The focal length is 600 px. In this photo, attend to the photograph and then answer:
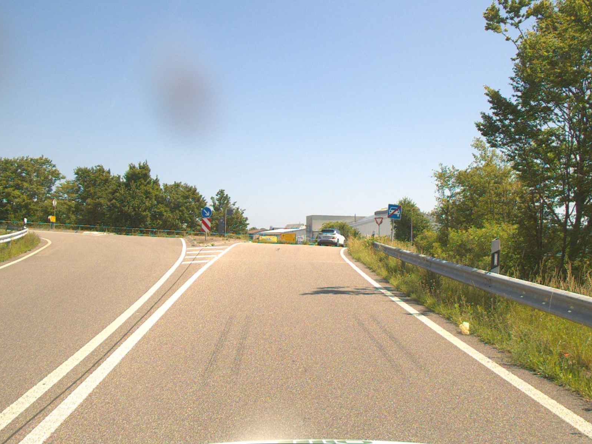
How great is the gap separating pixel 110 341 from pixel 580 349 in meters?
5.60

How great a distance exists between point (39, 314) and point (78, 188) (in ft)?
226

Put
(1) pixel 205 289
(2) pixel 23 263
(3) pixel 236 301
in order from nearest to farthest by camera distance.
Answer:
(3) pixel 236 301, (1) pixel 205 289, (2) pixel 23 263

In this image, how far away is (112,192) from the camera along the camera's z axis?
241ft

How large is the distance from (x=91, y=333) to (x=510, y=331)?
5373 mm

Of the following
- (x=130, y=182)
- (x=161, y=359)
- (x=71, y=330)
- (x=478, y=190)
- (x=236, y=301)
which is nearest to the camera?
(x=161, y=359)

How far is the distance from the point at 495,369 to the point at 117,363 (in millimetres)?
3932

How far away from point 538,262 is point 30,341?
1443cm

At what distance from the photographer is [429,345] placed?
24.1 ft

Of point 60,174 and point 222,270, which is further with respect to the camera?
point 60,174

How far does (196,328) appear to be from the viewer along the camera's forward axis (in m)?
8.29

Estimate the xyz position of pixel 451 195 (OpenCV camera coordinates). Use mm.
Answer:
(8790, -1437, 33708)

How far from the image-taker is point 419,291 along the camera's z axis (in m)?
11.7

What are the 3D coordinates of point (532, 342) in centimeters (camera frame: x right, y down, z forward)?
(256, 124, 648)

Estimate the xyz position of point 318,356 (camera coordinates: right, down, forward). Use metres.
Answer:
(0.25, 1.42, 6.65)

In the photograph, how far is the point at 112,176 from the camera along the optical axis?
74.2m

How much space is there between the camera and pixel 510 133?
66.2 ft

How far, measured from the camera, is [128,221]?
71.9m

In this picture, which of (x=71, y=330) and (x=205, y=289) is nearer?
(x=71, y=330)

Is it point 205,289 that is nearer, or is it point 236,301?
point 236,301

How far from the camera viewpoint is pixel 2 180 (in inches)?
2741

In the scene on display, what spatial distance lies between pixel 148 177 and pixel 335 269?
59536 mm

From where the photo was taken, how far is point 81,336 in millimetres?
7674
